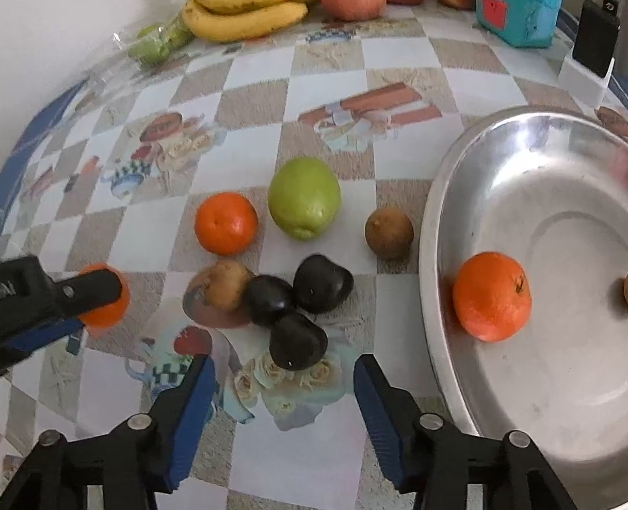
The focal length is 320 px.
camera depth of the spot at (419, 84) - 21.9cm
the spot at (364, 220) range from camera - 18.0cm
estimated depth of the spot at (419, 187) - 18.2cm
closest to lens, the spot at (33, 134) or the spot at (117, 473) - The spot at (117, 473)
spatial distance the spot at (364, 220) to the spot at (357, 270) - 3.0cm
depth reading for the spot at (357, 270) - 16.8cm
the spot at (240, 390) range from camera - 15.3cm
